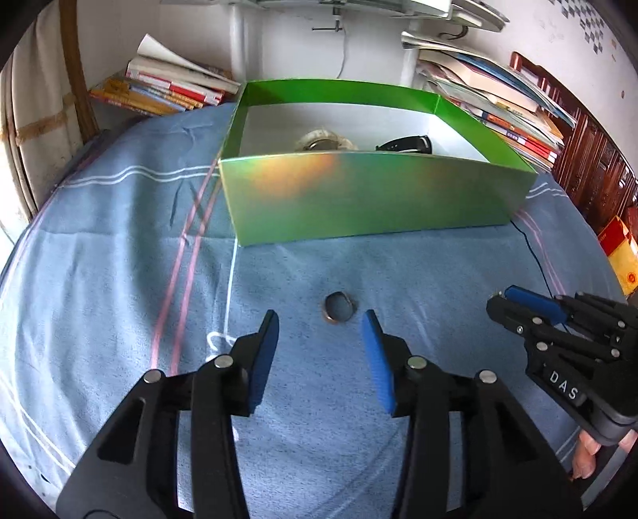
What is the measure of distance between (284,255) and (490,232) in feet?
0.662

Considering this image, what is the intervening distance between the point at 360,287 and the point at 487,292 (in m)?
0.108

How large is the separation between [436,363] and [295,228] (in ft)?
0.424

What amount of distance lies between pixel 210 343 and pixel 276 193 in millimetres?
98

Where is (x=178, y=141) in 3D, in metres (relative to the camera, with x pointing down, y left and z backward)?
(-0.160, 0.201, -0.283)

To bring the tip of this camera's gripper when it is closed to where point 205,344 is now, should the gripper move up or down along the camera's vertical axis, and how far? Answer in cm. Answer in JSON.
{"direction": "down", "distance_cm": 2.0}

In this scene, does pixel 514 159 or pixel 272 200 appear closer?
pixel 272 200

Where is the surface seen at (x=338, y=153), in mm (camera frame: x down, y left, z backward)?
(-54, -11, -124)

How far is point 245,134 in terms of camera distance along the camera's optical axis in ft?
0.782

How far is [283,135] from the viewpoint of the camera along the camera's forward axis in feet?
0.933

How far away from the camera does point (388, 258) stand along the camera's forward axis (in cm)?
17.6

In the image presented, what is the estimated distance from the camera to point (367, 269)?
0.170m

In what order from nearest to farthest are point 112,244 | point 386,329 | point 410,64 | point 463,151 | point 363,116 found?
1. point 386,329
2. point 112,244
3. point 463,151
4. point 363,116
5. point 410,64

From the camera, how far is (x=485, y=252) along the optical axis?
0.187m

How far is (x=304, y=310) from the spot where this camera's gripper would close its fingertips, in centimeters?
1.9

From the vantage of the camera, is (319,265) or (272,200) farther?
(319,265)

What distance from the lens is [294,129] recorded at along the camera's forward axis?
295 mm

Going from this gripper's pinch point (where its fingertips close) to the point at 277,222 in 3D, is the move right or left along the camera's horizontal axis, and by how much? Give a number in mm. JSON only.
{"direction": "left", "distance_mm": 27}

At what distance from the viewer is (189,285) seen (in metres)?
0.152

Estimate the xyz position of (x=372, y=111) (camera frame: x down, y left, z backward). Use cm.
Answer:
(-19.5, -7.4, -29.1)

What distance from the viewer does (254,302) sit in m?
0.148

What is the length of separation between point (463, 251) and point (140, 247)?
0.900 feet

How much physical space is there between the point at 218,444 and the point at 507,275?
235 mm

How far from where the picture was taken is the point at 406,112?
0.974ft

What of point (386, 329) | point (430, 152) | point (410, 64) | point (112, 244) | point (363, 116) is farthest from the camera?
point (410, 64)

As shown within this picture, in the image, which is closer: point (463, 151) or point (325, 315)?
point (325, 315)

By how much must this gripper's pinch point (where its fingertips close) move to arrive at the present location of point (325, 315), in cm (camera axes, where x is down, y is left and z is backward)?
(0.3, -0.4, -1.5)
